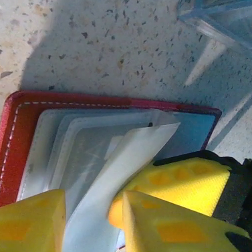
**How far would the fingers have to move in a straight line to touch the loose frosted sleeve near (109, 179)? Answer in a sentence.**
The gap from the gripper tips to the loose frosted sleeve near (109, 179) is around 26 millimeters.

